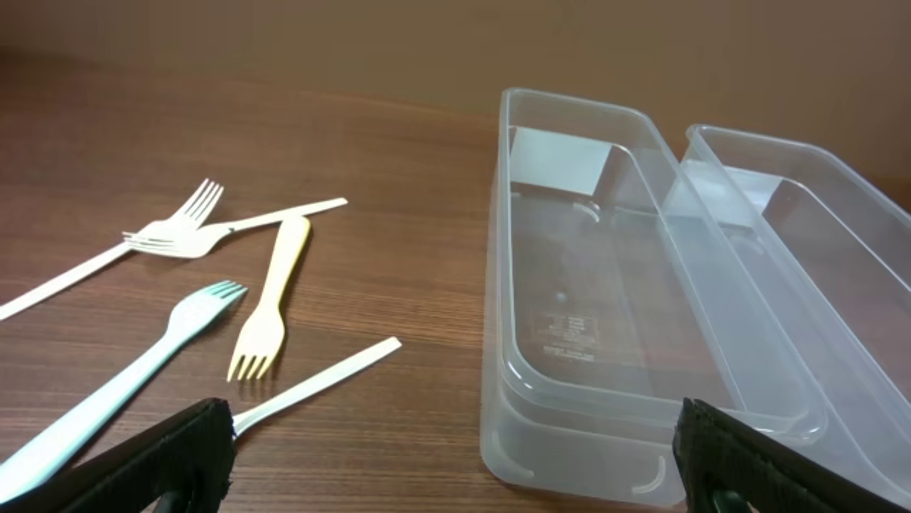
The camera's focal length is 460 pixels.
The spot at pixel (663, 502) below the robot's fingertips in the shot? yes
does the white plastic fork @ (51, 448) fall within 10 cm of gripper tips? no
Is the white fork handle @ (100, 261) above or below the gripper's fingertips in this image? above
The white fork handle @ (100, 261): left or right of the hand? left
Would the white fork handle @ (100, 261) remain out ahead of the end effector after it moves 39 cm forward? no
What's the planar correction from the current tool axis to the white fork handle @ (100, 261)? 24.2 cm to the left, 6.7 cm down
